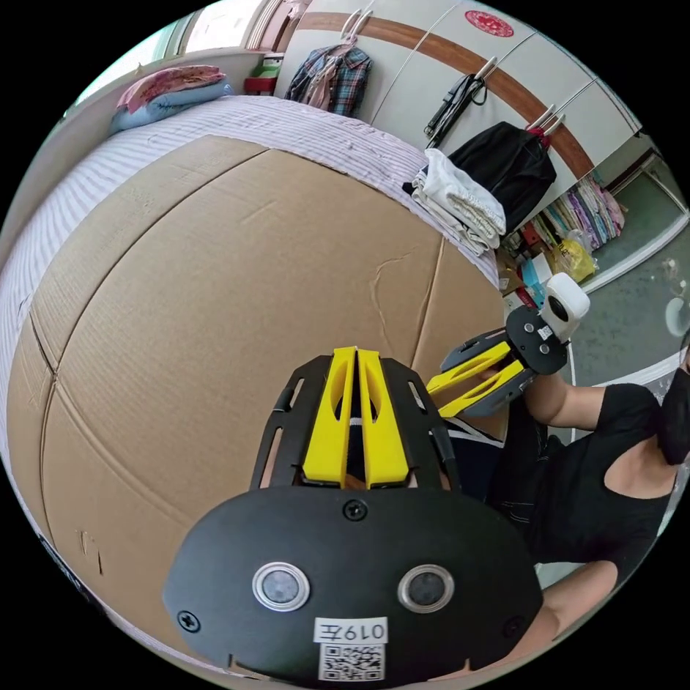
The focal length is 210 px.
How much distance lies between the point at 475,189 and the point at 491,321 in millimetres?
546

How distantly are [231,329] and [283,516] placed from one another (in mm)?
253

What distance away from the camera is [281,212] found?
0.337 m

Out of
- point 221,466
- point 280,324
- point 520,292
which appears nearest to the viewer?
point 221,466

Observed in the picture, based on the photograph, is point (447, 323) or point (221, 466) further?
point (447, 323)

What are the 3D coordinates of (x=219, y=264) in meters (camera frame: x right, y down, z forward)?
(-0.192, -0.123, 0.270)

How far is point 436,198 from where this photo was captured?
19.72 inches

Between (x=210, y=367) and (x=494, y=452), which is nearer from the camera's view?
(x=210, y=367)

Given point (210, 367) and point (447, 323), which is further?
point (447, 323)

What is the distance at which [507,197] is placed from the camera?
3.410ft

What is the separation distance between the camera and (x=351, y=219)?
0.385 m

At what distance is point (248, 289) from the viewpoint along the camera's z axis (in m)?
0.273

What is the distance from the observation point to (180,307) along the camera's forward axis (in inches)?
9.17

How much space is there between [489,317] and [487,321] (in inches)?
0.91

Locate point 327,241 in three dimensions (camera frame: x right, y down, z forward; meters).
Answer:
(-0.031, -0.186, 0.345)

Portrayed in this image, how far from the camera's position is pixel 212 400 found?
21.4 centimetres

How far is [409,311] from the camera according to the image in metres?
0.353

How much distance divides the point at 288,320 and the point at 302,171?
0.412 metres

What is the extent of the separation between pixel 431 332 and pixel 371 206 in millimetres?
325

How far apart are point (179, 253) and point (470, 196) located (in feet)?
2.486

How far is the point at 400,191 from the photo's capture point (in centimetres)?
53.4

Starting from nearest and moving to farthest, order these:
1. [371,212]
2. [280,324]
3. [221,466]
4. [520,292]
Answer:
[221,466] < [280,324] < [371,212] < [520,292]

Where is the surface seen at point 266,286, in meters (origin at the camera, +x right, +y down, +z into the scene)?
(-0.114, -0.085, 0.283)
